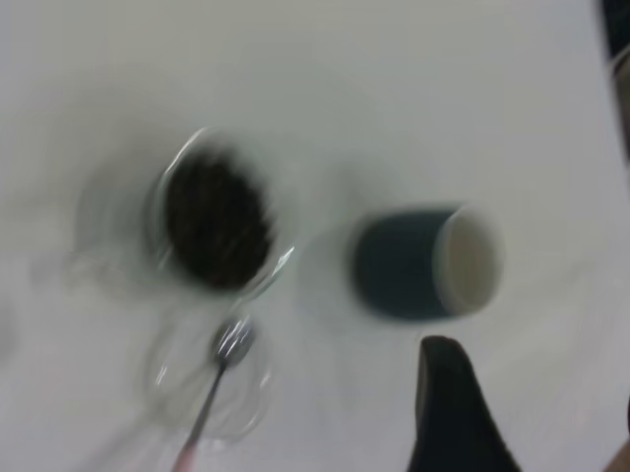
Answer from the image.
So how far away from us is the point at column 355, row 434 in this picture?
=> around 18.6 inches
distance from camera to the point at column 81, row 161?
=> around 13.6 inches
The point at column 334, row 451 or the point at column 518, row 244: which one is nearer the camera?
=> the point at column 334, row 451
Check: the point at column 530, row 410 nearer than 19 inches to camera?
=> no
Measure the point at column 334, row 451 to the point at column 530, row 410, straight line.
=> around 10.9 inches
